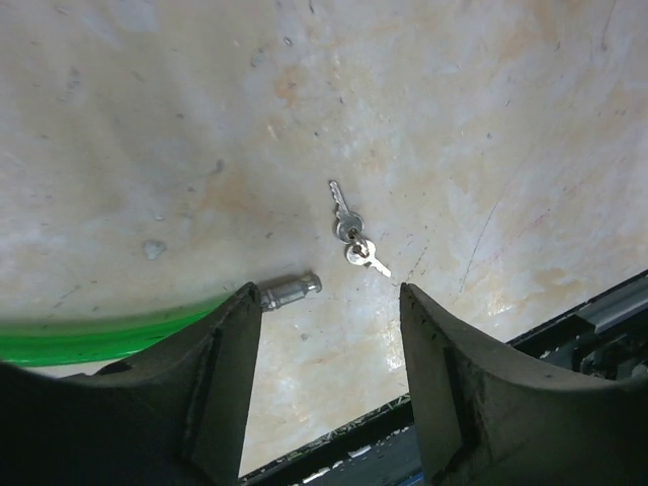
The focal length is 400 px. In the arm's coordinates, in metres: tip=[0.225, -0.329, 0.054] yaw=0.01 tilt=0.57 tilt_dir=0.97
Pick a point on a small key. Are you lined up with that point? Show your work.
Small key: pixel (349, 227)
Going straight down, the gripper lands at: (301, 250)
Gap right in the image: about 0.024 m
Gap up in the image: about 0.009 m
Image right, in the arm's axes = (cos(yaw), sin(yaw)) = (cos(0.01), sin(0.01)) = (1.000, 0.010)
Image up, in the arm's axes = (-sin(yaw), cos(yaw)) = (-0.010, 1.000)
Move = gap right * image right + gap up * image up = 0.024 * (1.000, 0.010) + 0.009 * (-0.010, 1.000) = (0.024, 0.009) m
Target = tip + move = (0.225, -0.329) + (0.024, 0.009) = (0.249, -0.320) m
Length of the move = sqrt(0.024^2 + 0.009^2) = 0.026 m
Lined up (within 0.02 m)? 0.026 >= 0.02, so no
